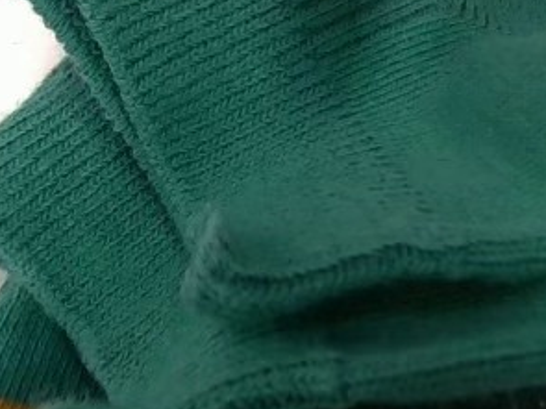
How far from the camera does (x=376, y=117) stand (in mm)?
85

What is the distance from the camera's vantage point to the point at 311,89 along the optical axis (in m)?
0.084

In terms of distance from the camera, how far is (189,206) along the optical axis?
3.08 inches

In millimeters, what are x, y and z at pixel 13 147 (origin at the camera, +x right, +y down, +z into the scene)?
(-27, -6, 77)

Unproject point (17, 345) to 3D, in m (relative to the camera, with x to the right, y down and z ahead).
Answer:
(-0.028, 0.015, 0.081)

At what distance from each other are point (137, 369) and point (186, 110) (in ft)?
0.089

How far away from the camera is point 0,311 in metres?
0.082

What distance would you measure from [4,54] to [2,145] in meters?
0.062

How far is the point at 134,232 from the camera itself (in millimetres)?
78

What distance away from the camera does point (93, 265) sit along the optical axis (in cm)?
7.7

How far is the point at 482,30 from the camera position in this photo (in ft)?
0.324

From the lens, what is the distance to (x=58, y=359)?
0.274 ft

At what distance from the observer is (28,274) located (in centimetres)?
7.5

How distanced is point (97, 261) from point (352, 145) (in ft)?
0.100

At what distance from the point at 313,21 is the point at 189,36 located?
1.6 cm

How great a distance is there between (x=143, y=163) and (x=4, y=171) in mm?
14

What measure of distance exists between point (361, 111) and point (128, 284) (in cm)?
3.3

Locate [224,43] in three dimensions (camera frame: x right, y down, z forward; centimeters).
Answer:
(-0.5, -1.8, 8.1)
